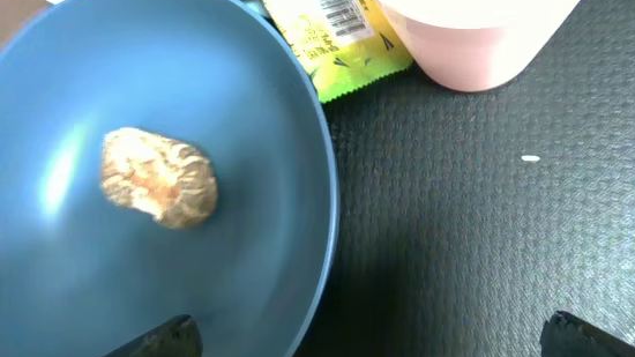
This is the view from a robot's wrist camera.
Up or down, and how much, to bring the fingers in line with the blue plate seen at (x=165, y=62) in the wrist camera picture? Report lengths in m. up 0.051
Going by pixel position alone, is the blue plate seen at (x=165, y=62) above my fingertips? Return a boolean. true
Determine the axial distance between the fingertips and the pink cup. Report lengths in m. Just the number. 0.050
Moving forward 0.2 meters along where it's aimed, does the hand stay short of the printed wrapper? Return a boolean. false
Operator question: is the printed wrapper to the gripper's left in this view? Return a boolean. true
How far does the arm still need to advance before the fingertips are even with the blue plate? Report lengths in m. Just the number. 0.136
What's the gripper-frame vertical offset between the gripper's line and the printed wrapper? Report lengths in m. up 0.067
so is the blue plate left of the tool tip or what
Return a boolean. true
